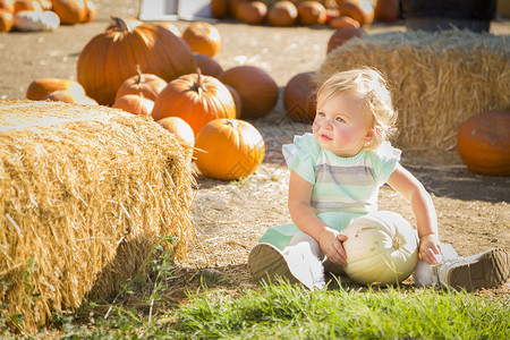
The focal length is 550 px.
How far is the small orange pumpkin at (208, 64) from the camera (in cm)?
612.5
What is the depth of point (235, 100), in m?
5.50
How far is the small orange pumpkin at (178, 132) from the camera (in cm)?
423.4
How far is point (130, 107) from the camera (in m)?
4.63
